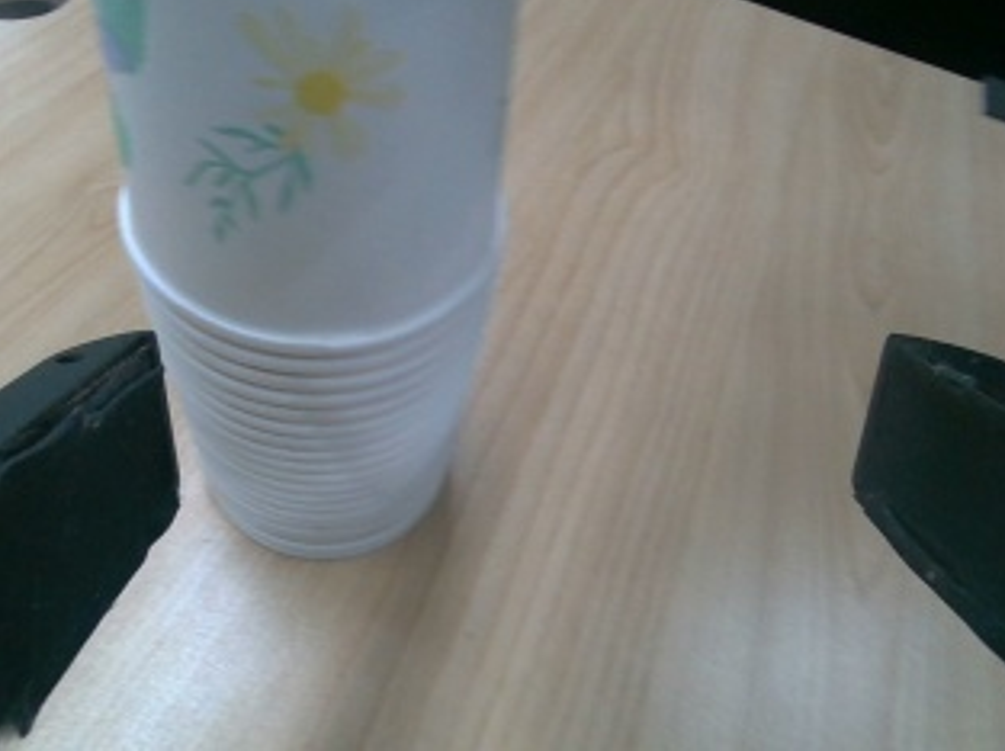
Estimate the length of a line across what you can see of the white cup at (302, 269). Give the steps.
True size ≈ 6.4 cm
Edges: (136, 269), (496, 269)
Apparent size = 496 − 136 = 360 px
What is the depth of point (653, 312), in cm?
26.5
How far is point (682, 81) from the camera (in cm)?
36.7
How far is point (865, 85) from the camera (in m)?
0.398
